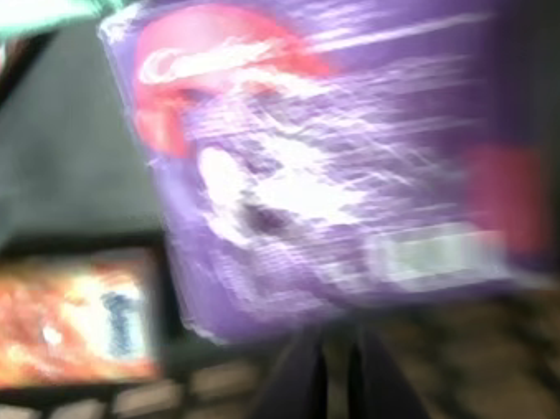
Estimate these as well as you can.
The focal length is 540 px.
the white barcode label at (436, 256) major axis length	4.1 cm.
